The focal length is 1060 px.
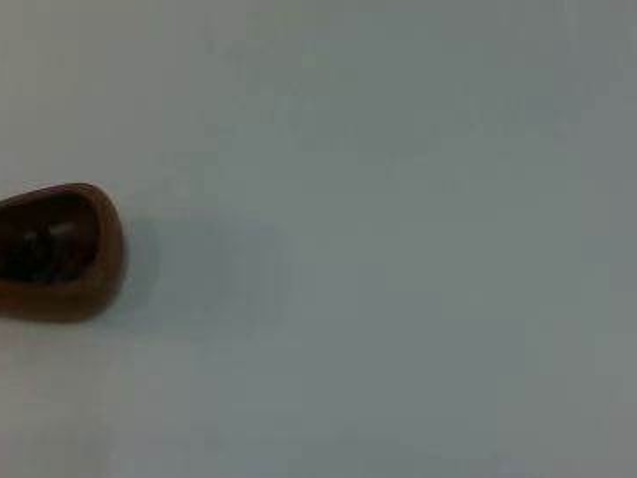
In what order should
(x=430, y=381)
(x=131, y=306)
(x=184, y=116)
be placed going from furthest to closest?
(x=184, y=116) → (x=131, y=306) → (x=430, y=381)

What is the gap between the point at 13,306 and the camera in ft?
1.604

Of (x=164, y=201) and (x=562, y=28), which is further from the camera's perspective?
(x=562, y=28)

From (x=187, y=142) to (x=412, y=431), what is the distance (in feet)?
0.720

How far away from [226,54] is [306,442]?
0.273 m

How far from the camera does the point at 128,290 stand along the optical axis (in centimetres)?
50.9

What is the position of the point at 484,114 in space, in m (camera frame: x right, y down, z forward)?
(0.090, -0.068, 0.584)

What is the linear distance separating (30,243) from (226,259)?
9.2cm

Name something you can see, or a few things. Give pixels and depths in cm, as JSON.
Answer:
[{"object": "cup", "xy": [23, 253], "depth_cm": 50.6}]

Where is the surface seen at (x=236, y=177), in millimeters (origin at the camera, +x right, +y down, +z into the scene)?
(-43, -33, 560)

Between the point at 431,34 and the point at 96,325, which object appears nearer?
the point at 96,325

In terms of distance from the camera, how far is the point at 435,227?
528mm

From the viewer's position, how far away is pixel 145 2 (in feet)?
2.200

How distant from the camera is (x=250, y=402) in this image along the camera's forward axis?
461 mm

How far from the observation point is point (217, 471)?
0.438m

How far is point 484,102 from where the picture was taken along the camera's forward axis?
59.2cm

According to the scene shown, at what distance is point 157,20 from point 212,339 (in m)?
0.253

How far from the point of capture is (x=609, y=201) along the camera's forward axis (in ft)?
1.752
